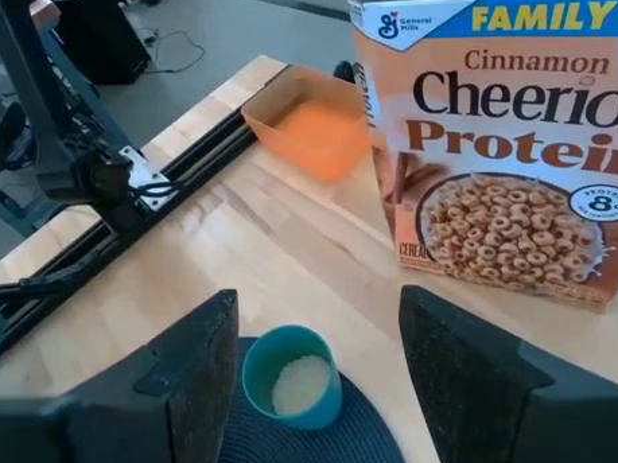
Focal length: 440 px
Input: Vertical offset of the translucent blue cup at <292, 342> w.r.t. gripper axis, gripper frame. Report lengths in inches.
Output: Down: 7 inches.
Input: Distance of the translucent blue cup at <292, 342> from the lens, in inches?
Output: Around 16 inches.
